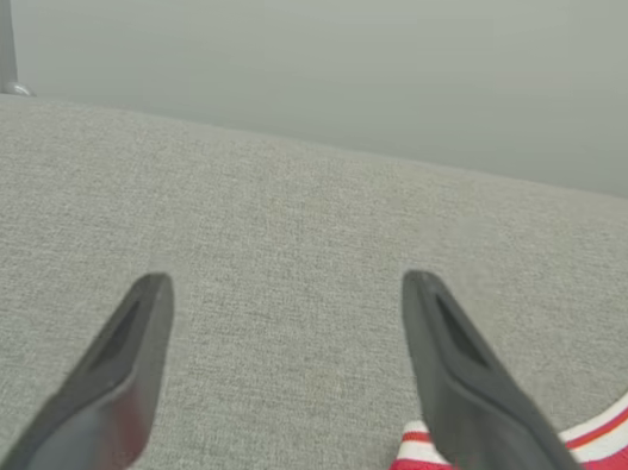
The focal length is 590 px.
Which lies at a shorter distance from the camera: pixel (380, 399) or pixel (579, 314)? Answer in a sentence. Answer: Of pixel (380, 399) and pixel (579, 314), nearest the camera position is pixel (380, 399).
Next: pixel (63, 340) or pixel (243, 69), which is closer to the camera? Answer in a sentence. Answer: Of pixel (63, 340) and pixel (243, 69), the shallower in depth is pixel (63, 340).
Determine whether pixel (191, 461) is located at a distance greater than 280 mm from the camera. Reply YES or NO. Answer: NO
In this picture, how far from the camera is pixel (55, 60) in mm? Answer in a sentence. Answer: The depth at pixel (55, 60) is 631 mm.
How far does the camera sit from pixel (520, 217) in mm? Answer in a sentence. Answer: From the lens, pixel (520, 217) is about 374 mm away.
